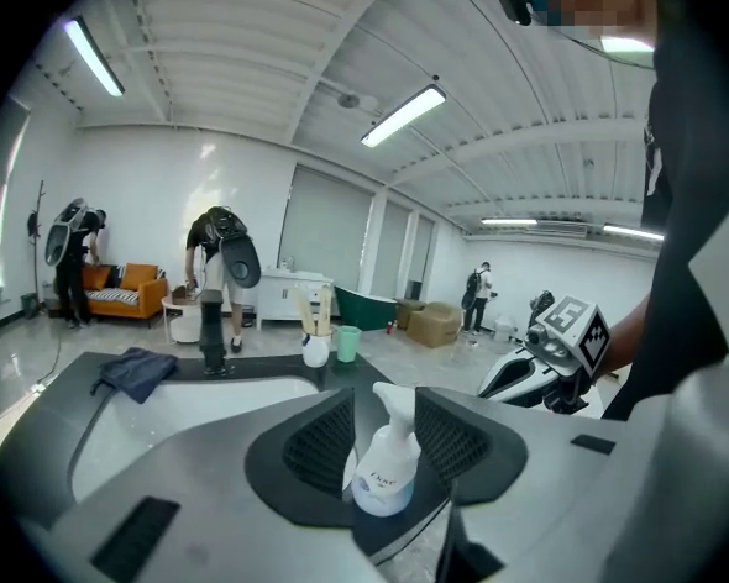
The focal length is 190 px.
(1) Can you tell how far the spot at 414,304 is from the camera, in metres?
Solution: 3.442 m
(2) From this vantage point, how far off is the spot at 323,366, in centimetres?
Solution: 48.1 cm
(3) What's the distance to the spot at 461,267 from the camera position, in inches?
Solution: 179.0 in
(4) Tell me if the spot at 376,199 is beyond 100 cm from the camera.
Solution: Yes
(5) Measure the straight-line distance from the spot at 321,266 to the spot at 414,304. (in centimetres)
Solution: 185.3 cm
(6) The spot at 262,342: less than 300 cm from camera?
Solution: Yes
